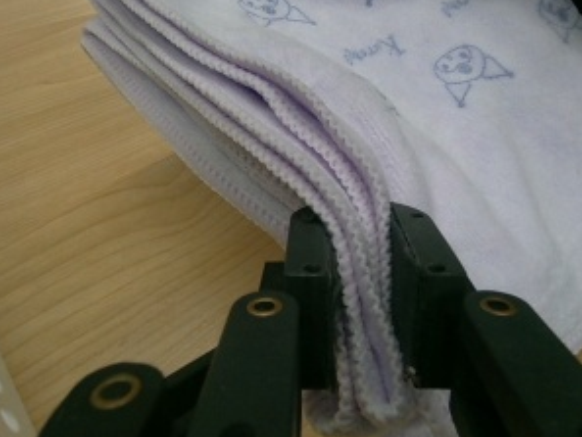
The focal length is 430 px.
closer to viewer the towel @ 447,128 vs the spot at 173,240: the towel @ 447,128
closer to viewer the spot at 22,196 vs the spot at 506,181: the spot at 506,181
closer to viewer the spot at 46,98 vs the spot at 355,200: the spot at 355,200
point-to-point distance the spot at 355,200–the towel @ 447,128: 6.9 centimetres
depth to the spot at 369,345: 8.9 centimetres
